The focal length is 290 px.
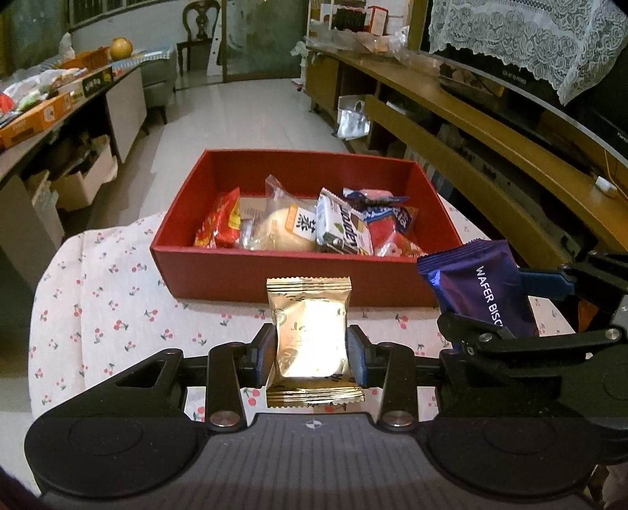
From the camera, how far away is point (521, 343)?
9.4 cm

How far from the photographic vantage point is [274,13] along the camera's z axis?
1.775 metres

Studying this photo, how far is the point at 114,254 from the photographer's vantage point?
0.290 m

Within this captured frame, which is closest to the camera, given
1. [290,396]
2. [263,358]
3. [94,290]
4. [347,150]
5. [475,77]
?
[263,358]

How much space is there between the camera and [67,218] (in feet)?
1.819

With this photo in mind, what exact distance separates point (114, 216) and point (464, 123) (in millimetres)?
966

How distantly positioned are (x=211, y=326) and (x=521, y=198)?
1.605ft

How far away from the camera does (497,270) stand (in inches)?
6.29

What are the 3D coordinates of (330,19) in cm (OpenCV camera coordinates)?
(9.2, -130.1, 115.3)

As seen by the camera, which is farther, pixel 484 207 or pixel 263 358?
pixel 484 207

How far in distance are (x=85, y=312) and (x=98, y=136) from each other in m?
0.783

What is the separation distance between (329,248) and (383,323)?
0.092m

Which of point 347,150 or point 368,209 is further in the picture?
point 347,150

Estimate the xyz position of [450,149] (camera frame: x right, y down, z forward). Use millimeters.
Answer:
(265, -222, 491)

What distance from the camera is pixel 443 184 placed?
631mm

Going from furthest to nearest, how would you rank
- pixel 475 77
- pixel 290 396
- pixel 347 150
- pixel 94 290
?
pixel 347 150, pixel 475 77, pixel 94 290, pixel 290 396

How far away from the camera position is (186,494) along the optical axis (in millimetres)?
36

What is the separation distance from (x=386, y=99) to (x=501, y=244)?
704 mm

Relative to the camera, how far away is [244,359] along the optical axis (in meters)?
0.104

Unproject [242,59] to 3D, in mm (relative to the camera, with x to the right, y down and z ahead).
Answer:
(-608, -1767, 2028)

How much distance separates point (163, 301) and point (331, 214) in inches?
7.25

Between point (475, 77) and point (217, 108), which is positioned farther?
point (217, 108)

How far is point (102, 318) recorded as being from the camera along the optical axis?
9.41 inches
